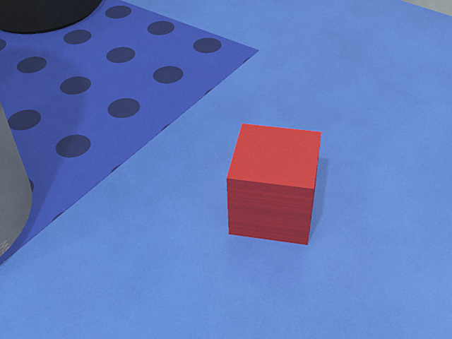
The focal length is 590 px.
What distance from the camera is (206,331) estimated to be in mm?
204

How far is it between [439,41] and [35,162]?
8.86 inches

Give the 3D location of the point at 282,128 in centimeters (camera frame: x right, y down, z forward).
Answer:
(2.2, -1.6, 23.2)

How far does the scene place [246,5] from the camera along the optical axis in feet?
1.201

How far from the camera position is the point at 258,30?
34.5 cm

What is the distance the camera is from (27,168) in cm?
26.5

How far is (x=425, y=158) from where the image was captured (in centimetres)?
26.3

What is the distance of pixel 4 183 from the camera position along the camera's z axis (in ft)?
0.702

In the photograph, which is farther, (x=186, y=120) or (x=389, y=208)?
(x=186, y=120)

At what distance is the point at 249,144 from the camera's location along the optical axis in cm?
22.5

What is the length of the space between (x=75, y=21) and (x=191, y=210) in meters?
0.167

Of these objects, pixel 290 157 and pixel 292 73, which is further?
pixel 292 73

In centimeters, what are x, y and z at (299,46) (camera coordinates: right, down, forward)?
(4.1, -6.8, 33.1)

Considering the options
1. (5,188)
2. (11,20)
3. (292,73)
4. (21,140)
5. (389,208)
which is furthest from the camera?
(11,20)

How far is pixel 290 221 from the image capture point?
0.222 m

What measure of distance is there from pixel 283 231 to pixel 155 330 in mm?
60

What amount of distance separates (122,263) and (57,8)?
0.179 metres
